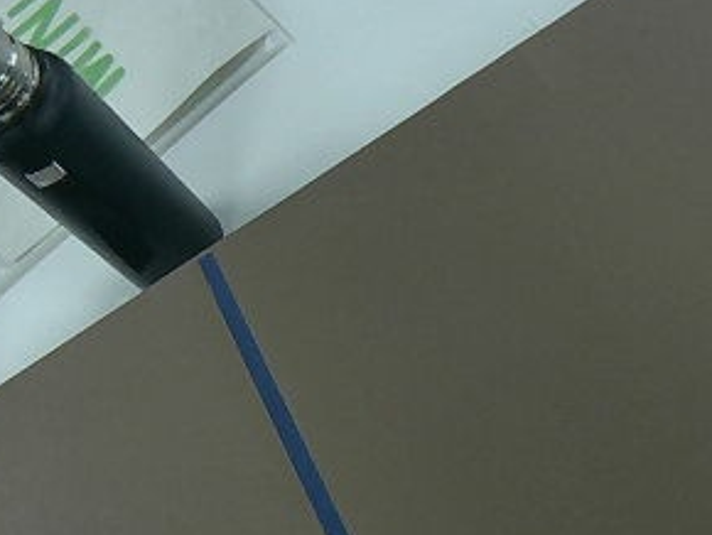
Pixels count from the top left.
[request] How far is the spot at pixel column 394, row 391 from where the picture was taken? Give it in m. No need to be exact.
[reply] 0.56 metres
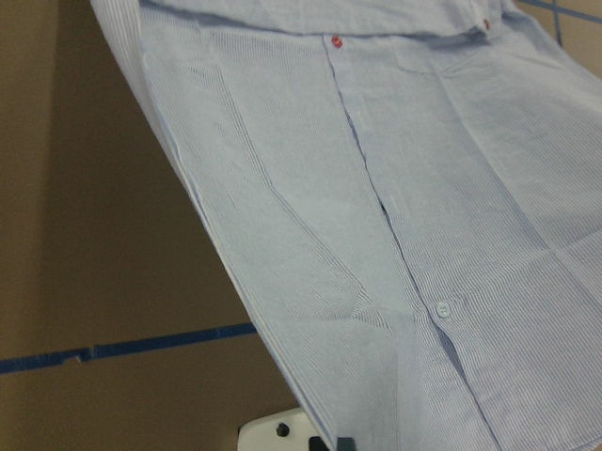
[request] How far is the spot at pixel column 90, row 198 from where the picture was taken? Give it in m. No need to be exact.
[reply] 0.35 metres
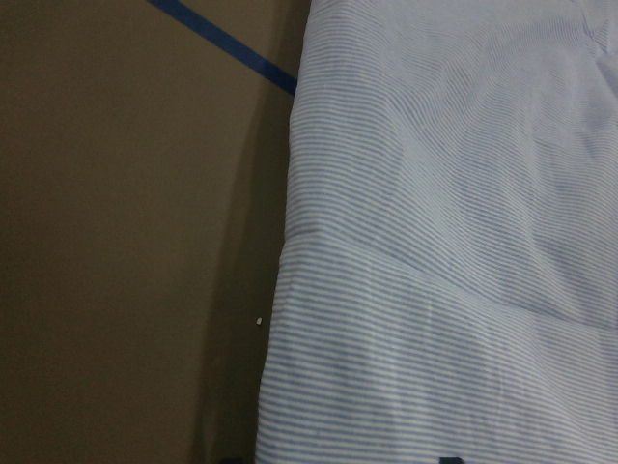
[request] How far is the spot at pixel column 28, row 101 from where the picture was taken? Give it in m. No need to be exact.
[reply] 0.16 metres
